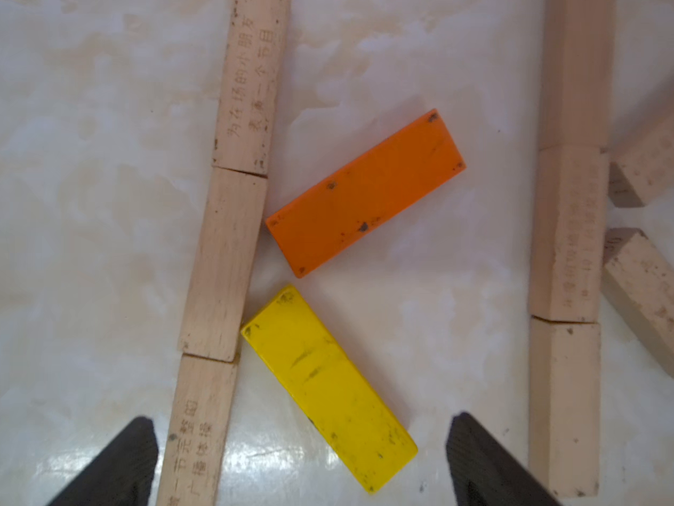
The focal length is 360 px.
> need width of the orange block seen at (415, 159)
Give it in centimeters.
2.8
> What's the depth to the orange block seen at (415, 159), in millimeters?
159
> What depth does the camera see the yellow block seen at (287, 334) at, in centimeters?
15.6
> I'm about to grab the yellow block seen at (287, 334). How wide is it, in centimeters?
2.9
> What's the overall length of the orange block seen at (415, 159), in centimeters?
8.8
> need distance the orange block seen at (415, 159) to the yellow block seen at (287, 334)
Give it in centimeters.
9.1
